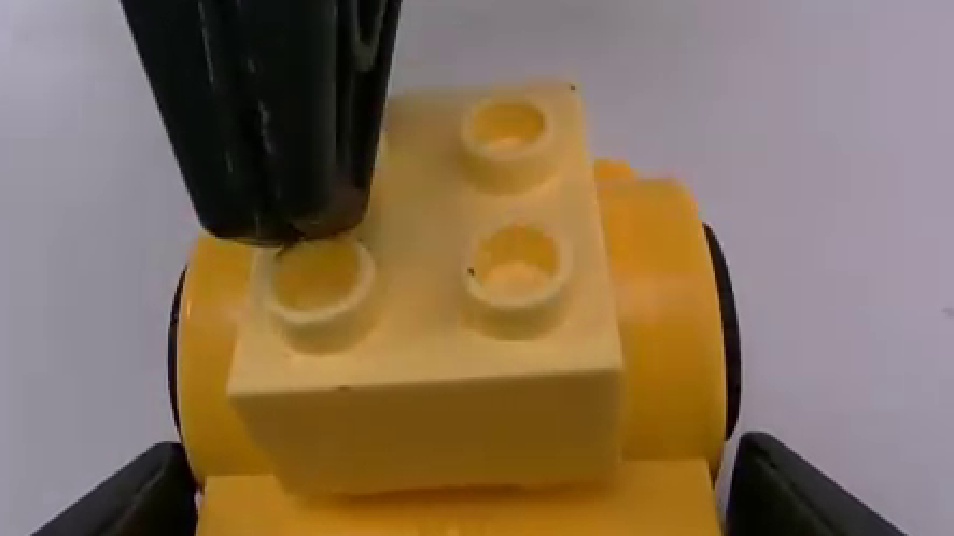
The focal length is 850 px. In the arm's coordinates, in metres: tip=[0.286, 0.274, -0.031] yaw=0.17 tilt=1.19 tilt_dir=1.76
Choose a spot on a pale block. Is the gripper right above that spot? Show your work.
Pale block: at (438, 403)
Going straight down, the gripper lands at: (465, 487)
Gap right in the picture: about -0.001 m
Gap up in the picture: about -0.004 m
Picture right, in the arm's axes = (cos(yaw), sin(yaw)) = (cos(0.17), sin(0.17)) = (0.986, 0.169)
Picture up, in the arm's axes = (-sin(yaw), cos(yaw)) = (-0.169, 0.986)
Move = gap right * picture right + gap up * picture up = -0.001 * (0.986, 0.169) + (-0.004) * (-0.169, 0.986) = (0.000, -0.004) m
Goal = tip + move = (0.286, 0.274) + (0.000, -0.004) = (0.286, 0.270) m
Length of the move = sqrt(0.000^2 + (-0.004)^2) = 0.004 m
Lined up (within 0.02 m)? 0.004 < 0.02, so yes
